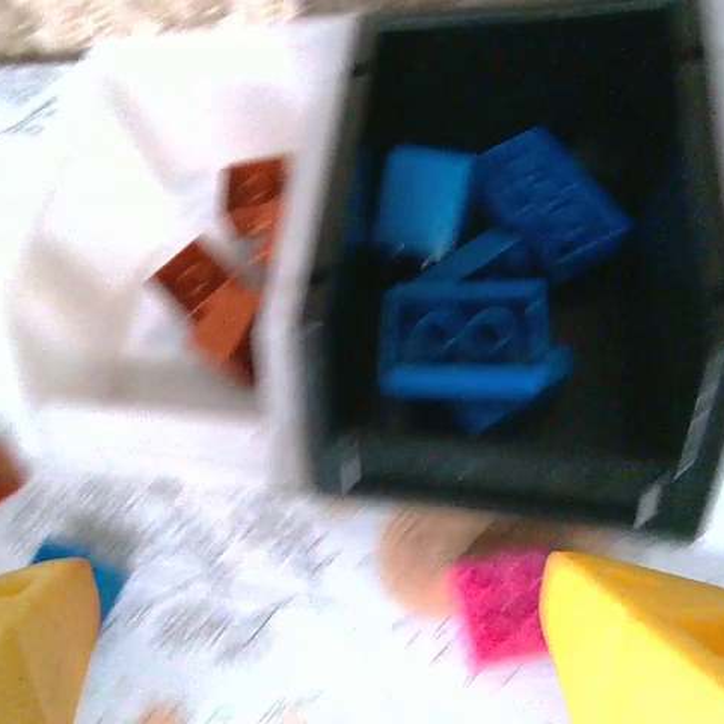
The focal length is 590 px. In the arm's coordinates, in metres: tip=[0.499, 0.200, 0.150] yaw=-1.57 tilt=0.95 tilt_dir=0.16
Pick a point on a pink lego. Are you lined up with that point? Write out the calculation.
Pink lego: pixel (493, 587)
Spot straight below the gripper: (400, 633)
Offset right in the picture ≈ 0.033 m
Offset up in the picture ≈ 0.011 m
Picture right, in the arm's axes = (cos(yaw), sin(yaw)) = (cos(-1.57), sin(-1.57)) = (0.001, -1.000)
Picture up, in the arm's axes = (-sin(yaw), cos(yaw)) = (1.000, 0.001)
Move = offset right × picture right + offset up × picture up = 0.033 × (0.001, -1.000) + 0.011 × (1.000, 0.001) = (0.011, -0.033) m
Goal = tip + move = (0.499, 0.200) + (0.011, -0.033) = (0.510, 0.167) m
Distance to move = √(0.011² + (-0.033)²) = 0.035 m
Lined up (within 0.02 m)? 0.035 ≥ 0.02, so no
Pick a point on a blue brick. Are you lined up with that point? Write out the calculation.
Blue brick: pixel (426, 181)
Spot straight below the gripper: (400, 633)
Offset right in the picture ≈ 0.029 m
Offset up in the picture ≈ 0.167 m
Picture right, in the arm's axes = (cos(yaw), sin(yaw)) = (cos(-1.57), sin(-1.57)) = (0.001, -1.000)
Picture up, in the arm's axes = (-sin(yaw), cos(yaw)) = (1.000, 0.001)
Move = offset right × picture right + offset up × picture up = 0.029 × (0.001, -1.000) + 0.167 × (1.000, 0.001) = (0.167, -0.029) m
Goal = tip + move = (0.499, 0.200) + (0.167, -0.029) = (0.666, 0.171) m
Distance to move = √(0.167² + (-0.029)²) = 0.169 m
Lined up (within 0.02 m)? 0.169 ≥ 0.02, so no
